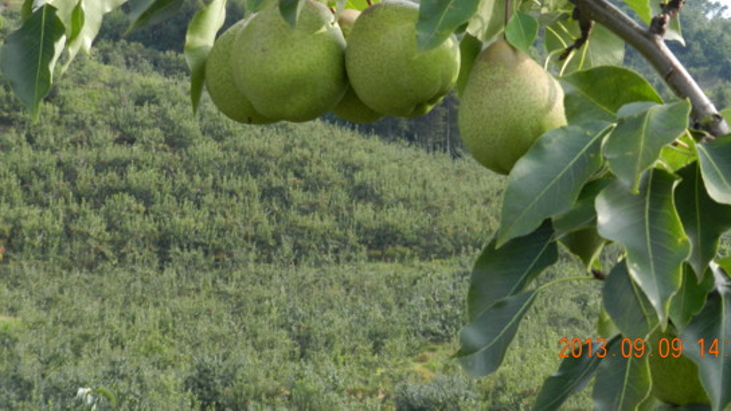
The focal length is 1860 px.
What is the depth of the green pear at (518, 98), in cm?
116.7
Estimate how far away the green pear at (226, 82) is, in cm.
124.5
